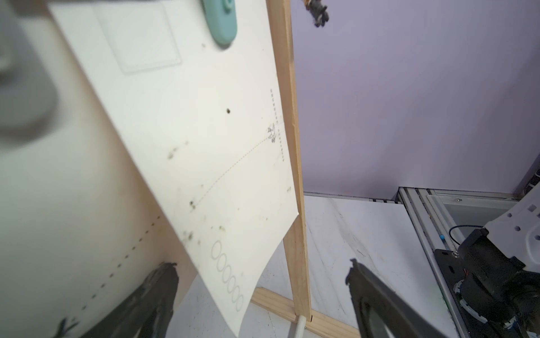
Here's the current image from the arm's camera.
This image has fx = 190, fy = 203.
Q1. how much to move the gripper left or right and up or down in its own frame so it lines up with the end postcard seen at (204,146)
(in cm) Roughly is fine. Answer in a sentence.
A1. The alignment correction needed for the end postcard seen at (204,146) in the gripper's frame is 3 centimeters left and 5 centimeters up.

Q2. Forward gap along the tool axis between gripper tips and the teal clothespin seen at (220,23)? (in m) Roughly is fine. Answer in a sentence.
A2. The remaining forward travel before the fingers are even with the teal clothespin seen at (220,23) is 0.04 meters.

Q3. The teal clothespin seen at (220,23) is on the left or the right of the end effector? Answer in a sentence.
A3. To grasp the teal clothespin seen at (220,23), the jaws have to slide left.

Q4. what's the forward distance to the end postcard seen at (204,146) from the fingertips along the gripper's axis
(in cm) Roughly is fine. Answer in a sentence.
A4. Ignoring sideways offset, the end postcard seen at (204,146) is ahead of the fingertips along the gripper's axis by 2 centimeters.

